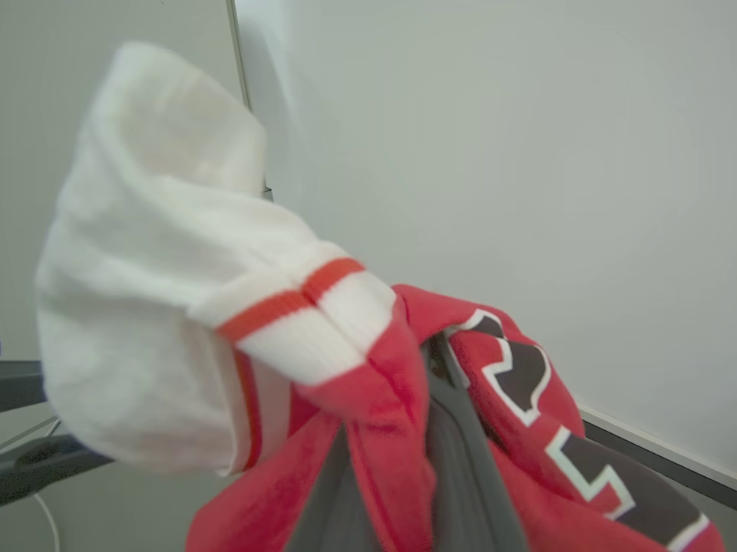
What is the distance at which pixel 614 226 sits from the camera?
1.714 ft

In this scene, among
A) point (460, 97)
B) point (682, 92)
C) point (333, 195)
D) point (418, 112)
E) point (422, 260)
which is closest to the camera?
point (682, 92)

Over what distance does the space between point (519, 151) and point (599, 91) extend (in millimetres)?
141

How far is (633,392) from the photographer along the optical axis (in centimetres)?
57.6

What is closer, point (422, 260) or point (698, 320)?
point (698, 320)

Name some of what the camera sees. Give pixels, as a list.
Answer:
- red cloth (379, 429)

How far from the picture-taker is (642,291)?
519 millimetres

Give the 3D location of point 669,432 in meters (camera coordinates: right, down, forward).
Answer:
(0.501, 0.260, 0.547)

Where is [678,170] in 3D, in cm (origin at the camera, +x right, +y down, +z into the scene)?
(39.5, -13.8, 44.0)

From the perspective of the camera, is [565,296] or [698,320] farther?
[565,296]

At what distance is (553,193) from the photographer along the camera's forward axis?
578mm

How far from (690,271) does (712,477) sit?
35.1 centimetres

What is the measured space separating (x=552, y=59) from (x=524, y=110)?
75mm

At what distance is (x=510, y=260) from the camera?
681 millimetres

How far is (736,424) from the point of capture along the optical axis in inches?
18.34

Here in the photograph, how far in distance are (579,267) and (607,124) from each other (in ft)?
0.706

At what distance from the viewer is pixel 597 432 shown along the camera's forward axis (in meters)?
0.619

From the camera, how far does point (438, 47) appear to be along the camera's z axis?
64.9cm
